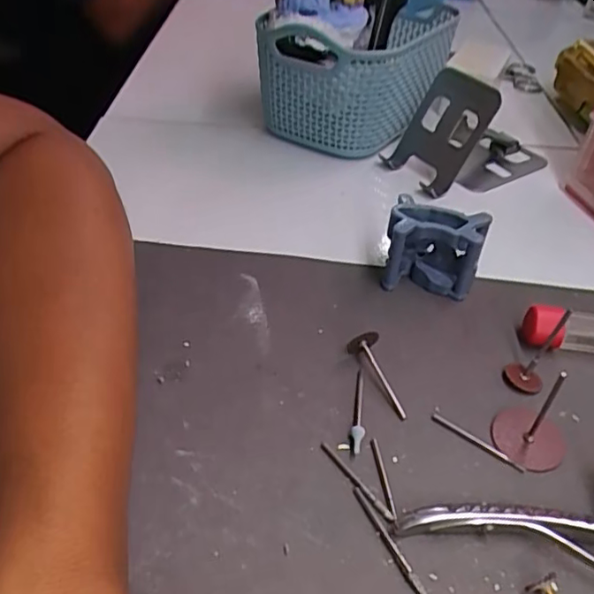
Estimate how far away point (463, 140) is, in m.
0.407
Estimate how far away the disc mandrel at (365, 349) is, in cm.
28.0
